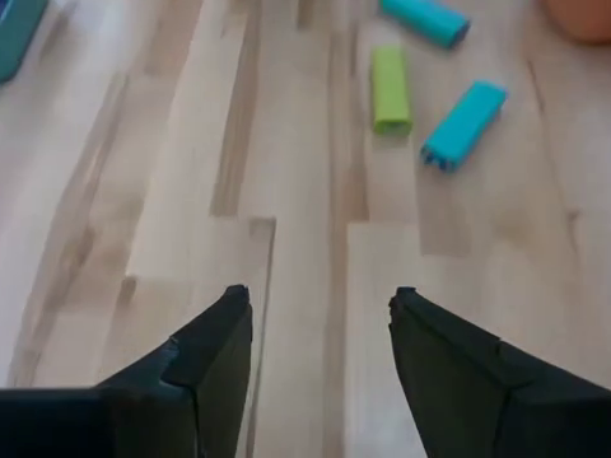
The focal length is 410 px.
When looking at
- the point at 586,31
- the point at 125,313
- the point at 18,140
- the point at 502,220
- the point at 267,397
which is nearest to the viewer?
the point at 267,397

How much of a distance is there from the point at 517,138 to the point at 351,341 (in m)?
0.18

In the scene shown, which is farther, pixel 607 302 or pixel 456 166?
pixel 456 166

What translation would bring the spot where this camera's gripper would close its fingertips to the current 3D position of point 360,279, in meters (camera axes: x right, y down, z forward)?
(0.027, 0.009, 0.128)

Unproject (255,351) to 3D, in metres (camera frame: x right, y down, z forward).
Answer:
(-0.027, 0.066, 0.218)

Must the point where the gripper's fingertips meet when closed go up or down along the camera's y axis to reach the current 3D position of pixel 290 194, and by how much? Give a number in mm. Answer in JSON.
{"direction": "up", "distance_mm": 43}

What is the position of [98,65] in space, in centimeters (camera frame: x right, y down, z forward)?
(-17.2, -13.6, 33.3)

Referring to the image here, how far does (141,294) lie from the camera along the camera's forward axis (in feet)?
0.77

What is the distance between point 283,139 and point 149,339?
0.16 m

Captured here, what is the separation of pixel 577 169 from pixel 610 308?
0.309 ft

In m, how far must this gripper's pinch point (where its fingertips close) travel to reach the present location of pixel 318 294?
0.12

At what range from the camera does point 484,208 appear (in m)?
0.26

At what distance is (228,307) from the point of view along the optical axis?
0.297ft

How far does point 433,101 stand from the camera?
30.7 cm

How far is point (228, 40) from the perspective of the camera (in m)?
0.34

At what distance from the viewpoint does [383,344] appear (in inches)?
8.66

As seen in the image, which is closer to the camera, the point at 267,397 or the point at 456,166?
the point at 267,397

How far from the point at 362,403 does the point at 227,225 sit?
12.8 centimetres

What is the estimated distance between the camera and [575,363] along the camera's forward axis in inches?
8.46

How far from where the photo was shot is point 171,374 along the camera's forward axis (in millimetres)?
61

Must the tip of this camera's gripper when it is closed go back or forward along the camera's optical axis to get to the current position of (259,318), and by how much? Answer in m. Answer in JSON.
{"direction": "forward", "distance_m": 0.118}

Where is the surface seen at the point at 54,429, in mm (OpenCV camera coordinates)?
(-22, 18, 35)

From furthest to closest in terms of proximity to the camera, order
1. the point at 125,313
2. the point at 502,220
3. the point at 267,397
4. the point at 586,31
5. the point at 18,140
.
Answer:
the point at 586,31 > the point at 18,140 > the point at 502,220 > the point at 125,313 > the point at 267,397

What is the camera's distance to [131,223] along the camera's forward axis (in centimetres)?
25.8

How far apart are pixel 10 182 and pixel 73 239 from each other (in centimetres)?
7.4

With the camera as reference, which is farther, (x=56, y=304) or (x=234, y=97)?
(x=234, y=97)

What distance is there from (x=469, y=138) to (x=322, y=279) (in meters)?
0.13
